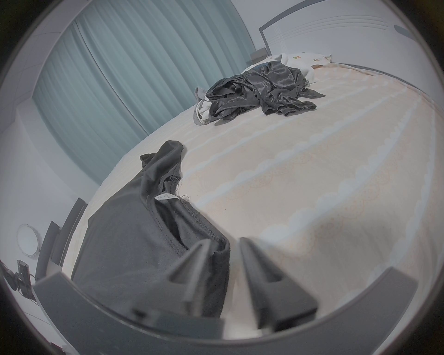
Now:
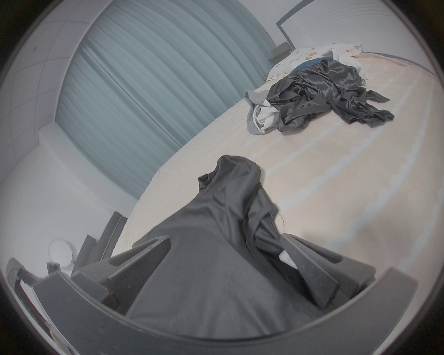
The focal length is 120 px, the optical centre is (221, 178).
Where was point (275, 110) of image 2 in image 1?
[211, 104]
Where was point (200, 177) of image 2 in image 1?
[142, 156]
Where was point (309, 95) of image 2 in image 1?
[244, 92]
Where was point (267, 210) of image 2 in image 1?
[169, 175]
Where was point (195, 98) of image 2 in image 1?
[168, 88]
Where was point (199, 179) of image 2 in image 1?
[141, 157]
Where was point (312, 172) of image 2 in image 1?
[215, 150]
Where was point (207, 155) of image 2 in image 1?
[160, 142]
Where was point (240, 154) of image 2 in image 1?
[178, 139]
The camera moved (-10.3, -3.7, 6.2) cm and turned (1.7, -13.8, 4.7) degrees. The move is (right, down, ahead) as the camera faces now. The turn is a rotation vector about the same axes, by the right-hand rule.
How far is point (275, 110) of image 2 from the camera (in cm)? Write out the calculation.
Same point in image 1: (211, 104)
Lens distortion: too large to triangulate
Depth ≈ 25.7 cm
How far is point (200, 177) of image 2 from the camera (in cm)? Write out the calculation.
Same point in image 1: (142, 156)
Lens distortion: too large to triangulate
Depth ≈ 29.7 cm
